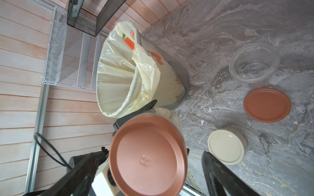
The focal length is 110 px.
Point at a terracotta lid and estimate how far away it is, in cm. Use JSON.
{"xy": [147, 156], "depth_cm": 10.8}
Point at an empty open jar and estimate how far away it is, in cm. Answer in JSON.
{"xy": [255, 66], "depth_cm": 31.3}
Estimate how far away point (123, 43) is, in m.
0.38
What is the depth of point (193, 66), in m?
0.44
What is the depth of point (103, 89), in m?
0.41
